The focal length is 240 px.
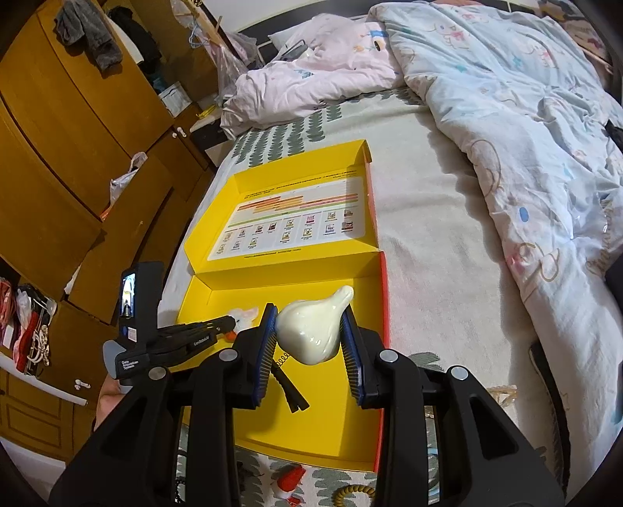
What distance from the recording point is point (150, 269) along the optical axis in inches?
7.63

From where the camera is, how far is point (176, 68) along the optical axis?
1.185 meters

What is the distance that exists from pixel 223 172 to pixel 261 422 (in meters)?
0.668

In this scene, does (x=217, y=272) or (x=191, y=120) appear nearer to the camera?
(x=217, y=272)

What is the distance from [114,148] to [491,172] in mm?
1503

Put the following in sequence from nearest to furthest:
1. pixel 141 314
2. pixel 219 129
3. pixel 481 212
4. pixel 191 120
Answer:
1. pixel 141 314
2. pixel 481 212
3. pixel 219 129
4. pixel 191 120

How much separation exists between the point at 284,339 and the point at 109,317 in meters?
1.020

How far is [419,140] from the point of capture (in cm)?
46.7

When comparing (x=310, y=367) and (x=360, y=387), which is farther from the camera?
(x=310, y=367)

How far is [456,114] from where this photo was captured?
14.83 inches

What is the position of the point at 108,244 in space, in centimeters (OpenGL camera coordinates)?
(-81.6, 2.5, -73.6)

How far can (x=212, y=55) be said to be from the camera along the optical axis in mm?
980

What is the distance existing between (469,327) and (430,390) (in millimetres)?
245

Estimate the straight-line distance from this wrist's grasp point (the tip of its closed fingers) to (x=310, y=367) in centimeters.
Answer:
18.9

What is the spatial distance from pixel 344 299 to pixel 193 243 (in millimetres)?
374

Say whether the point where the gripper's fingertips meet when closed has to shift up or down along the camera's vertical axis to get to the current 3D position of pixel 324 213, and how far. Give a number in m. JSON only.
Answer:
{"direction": "up", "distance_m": 0.097}

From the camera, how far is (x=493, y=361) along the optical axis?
203 mm

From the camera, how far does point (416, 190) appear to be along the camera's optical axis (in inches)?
14.76

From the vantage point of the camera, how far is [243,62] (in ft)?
3.181

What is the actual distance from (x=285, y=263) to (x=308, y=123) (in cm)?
52.9

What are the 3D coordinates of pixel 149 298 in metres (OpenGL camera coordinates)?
(-0.146, -0.044, -0.186)

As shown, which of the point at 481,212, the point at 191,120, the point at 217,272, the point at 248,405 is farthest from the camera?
the point at 191,120

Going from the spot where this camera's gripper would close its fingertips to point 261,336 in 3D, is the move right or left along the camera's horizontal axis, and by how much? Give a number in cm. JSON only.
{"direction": "left", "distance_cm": 2.0}

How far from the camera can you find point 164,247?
1.081 meters

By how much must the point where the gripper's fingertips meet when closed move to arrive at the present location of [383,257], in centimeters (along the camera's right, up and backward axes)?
(9.2, 2.8, -15.7)

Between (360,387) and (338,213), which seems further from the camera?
(338,213)

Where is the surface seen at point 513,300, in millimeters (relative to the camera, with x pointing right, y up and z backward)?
(270, -65, -227)
